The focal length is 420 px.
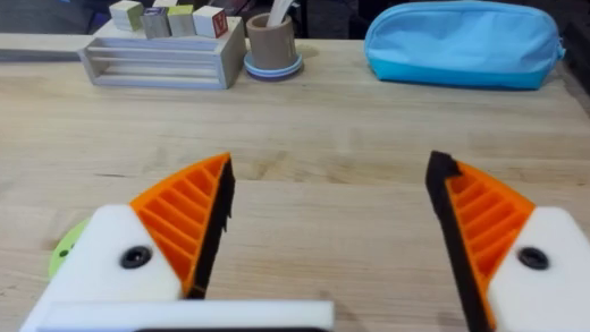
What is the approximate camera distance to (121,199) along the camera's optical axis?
0.402 m

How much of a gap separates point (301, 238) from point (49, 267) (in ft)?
0.632

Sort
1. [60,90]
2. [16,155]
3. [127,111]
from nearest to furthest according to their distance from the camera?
1. [16,155]
2. [127,111]
3. [60,90]

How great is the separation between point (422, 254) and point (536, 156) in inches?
7.12

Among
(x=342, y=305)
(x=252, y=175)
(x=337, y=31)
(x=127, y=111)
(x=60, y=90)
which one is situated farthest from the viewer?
(x=337, y=31)

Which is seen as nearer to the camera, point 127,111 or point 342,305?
point 342,305

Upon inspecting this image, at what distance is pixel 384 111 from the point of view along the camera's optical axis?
0.483m

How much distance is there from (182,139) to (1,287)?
0.201 m

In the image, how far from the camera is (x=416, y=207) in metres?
0.370

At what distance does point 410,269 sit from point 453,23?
1.028 ft

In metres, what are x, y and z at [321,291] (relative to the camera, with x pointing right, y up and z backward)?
(0.020, -0.095, -0.316)

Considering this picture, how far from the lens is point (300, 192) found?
1.292ft

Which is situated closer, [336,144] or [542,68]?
[336,144]

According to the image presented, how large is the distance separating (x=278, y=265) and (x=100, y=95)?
0.354 metres

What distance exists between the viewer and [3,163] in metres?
0.451

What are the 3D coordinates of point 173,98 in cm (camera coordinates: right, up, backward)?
(-15.2, 8.6, -52.8)

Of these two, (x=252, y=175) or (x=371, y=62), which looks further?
(x=371, y=62)

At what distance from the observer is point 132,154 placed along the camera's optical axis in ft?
1.476

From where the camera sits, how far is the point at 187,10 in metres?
0.531

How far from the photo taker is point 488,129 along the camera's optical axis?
446 millimetres

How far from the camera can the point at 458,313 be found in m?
0.296

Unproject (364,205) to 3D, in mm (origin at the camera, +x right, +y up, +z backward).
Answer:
(64, -36, -376)

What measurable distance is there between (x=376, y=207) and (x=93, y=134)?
324 mm
